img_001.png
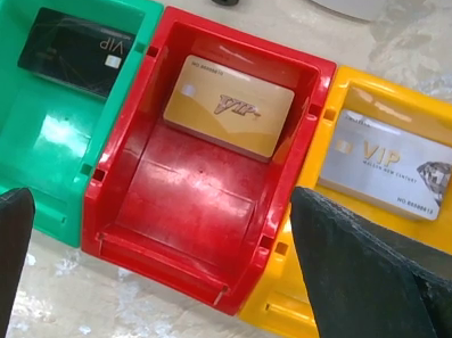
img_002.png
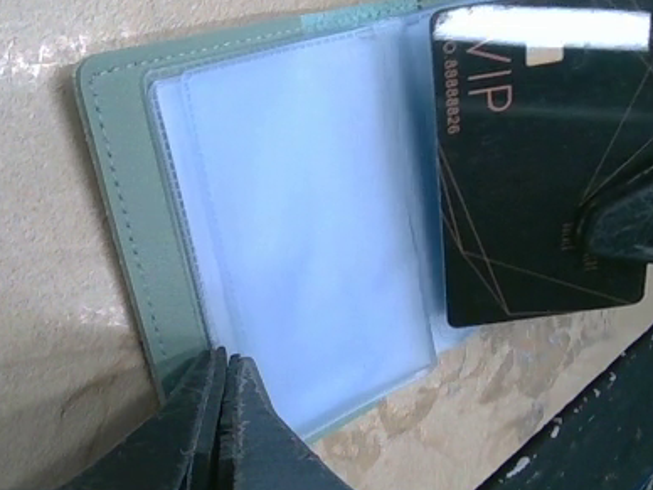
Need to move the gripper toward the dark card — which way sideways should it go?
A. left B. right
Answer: B
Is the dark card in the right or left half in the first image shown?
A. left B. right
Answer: A
